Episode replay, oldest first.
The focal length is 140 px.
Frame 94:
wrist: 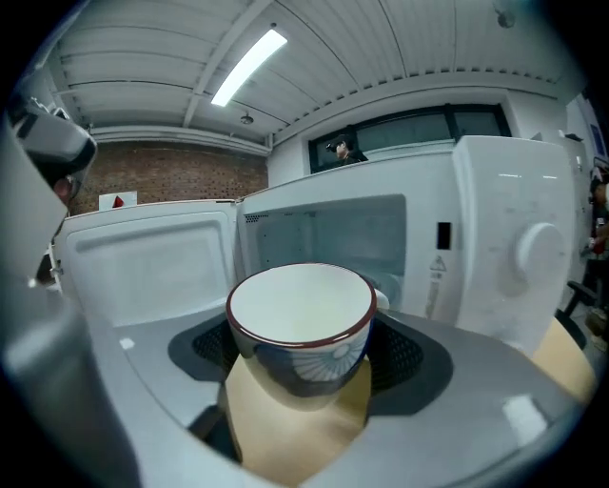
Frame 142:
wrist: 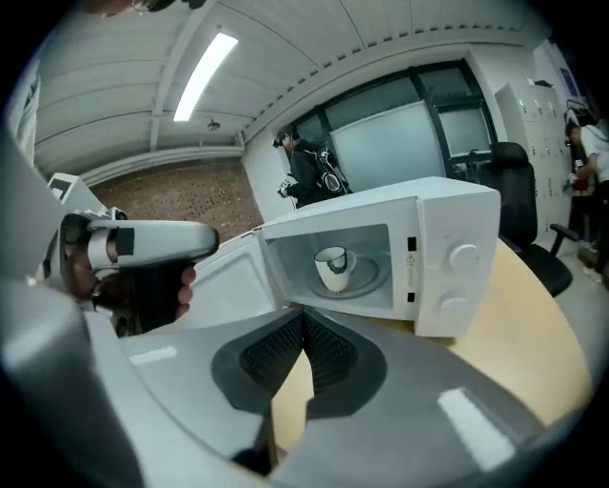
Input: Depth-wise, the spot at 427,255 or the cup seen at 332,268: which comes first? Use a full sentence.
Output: Of the cup seen at 332,268 and the spot at 427,255, the one nearer the lens is the spot at 427,255.
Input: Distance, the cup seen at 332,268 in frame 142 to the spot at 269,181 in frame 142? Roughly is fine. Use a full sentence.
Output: The estimated distance from the spot at 269,181 in frame 142 to the cup seen at 332,268 in frame 142 is 3145 mm.
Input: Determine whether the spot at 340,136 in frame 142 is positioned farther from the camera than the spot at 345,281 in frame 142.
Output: yes
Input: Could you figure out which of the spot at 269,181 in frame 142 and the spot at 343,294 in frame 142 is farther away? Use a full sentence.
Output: Of the spot at 269,181 in frame 142 and the spot at 343,294 in frame 142, the more remote from the camera is the spot at 269,181 in frame 142.
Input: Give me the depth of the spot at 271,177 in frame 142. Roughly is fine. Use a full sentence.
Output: The spot at 271,177 in frame 142 is at a depth of 2932 mm.
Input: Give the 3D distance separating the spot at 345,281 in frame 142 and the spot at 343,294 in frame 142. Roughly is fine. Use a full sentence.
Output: A straight line from the spot at 345,281 in frame 142 to the spot at 343,294 in frame 142 would be 35 mm long.
